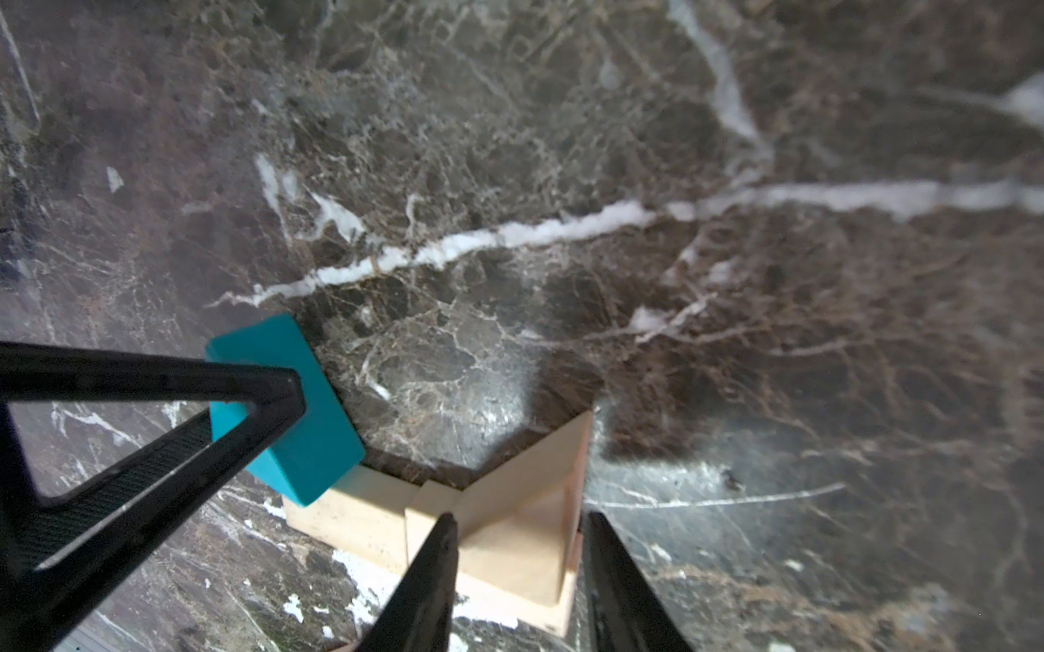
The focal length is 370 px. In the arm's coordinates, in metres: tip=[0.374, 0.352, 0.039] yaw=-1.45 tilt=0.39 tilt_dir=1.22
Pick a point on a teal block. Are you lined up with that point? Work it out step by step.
Teal block: pixel (317, 451)
Where the gripper would land: (520, 535)
Offset right in the image ≈ -0.080 m
Offset up in the image ≈ 0.000 m
Image right, in the arm's axes = (cos(yaw), sin(yaw)) = (cos(-1.45), sin(-1.45)) = (0.121, -0.993)
Image up, in the arm's axes = (-sin(yaw), cos(yaw)) = (0.993, 0.121)
Move = offset right × image right + offset up × image up = -0.080 × (0.121, -0.993) + 0.000 × (0.993, 0.121) = (-0.010, 0.079) m
Target = tip + move = (0.374, 0.352) + (-0.010, 0.079) = (0.364, 0.431) m
Distance to move = √((-0.010)² + 0.079²) = 0.080 m
Lined up (within 0.02 m)? 0.080 ≥ 0.02, so no
